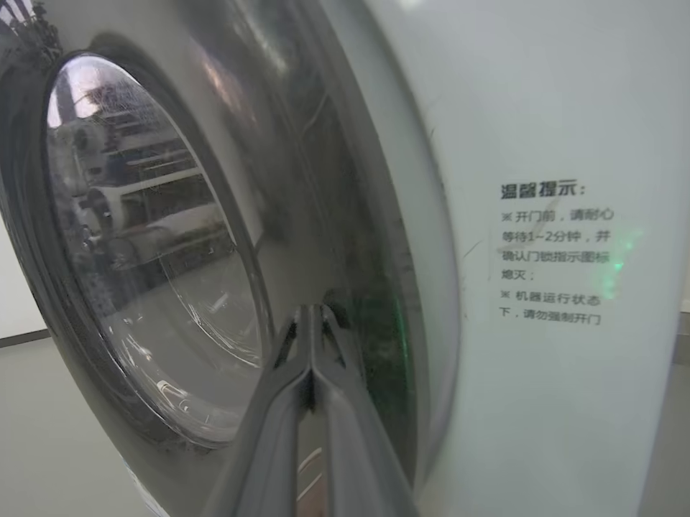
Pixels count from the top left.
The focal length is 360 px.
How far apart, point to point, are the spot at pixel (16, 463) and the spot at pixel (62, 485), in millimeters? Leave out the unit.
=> 181
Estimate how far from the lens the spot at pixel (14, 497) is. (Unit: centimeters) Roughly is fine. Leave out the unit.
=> 59
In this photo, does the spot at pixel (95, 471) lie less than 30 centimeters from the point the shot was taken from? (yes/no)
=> No
